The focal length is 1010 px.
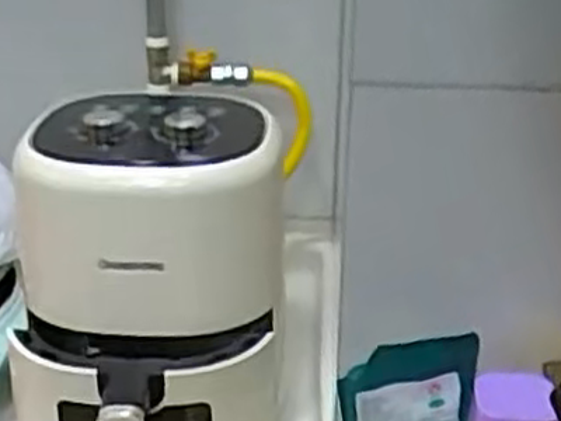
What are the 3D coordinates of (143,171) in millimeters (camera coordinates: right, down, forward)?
(-109, -31, 804)

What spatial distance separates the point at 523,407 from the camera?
768mm

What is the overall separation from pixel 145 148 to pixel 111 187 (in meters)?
0.057

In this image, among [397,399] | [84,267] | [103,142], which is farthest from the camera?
[84,267]

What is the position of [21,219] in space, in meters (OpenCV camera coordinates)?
(-0.239, 0.009, 0.930)

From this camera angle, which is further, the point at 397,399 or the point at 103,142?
the point at 103,142

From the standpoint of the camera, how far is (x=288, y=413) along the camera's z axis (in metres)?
1.030

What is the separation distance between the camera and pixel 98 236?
89.5cm

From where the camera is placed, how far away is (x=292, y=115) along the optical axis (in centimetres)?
115.9

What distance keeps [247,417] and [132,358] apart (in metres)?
0.125

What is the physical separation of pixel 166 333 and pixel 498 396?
0.287 m

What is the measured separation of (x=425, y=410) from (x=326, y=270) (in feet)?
1.488

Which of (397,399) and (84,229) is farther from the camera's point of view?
(84,229)

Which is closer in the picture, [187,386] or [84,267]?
[187,386]

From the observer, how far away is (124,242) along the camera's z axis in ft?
2.956

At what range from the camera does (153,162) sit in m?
0.819

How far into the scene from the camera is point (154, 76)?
109.5 cm

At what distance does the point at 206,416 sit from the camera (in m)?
0.861

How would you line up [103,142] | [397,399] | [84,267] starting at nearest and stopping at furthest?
1. [397,399]
2. [103,142]
3. [84,267]

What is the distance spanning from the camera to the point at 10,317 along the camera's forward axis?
952mm

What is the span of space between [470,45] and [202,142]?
239 millimetres

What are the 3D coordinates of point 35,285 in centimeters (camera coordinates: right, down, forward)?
(-25.2, 7.7, 103.1)

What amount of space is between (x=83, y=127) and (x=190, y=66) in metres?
0.243
